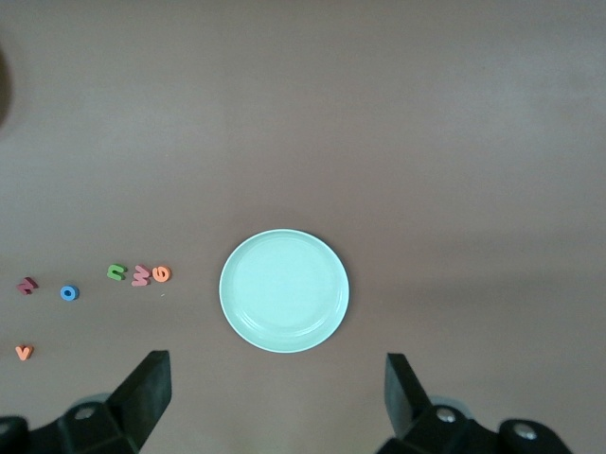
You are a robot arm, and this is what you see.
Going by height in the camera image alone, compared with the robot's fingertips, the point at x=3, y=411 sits lower.
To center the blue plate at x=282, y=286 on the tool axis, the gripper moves 2.1 cm left and 7.9 cm down.
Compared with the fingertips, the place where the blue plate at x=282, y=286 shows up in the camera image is higher.
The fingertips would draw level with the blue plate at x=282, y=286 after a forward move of 40.9 cm.
